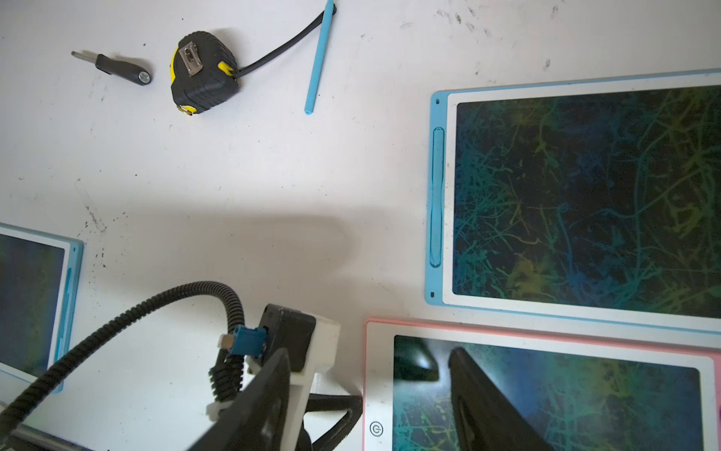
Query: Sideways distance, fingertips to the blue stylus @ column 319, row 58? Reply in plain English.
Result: Lining my fingers up with the blue stylus @ column 319, row 58 takes a sideways move of 5 centimeters left.
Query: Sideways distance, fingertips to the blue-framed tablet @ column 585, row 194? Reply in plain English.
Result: Lining my fingers up with the blue-framed tablet @ column 585, row 194 takes a sideways move of 19 centimeters right.
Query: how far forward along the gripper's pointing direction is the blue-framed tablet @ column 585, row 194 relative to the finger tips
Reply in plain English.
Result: The fingertips would come level with the blue-framed tablet @ column 585, row 194 after a forward move of 14 centimeters.
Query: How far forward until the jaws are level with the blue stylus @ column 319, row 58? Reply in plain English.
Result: Counting only the direction the gripper points, the blue stylus @ column 319, row 58 is ahead of the jaw tips by 26 centimeters.
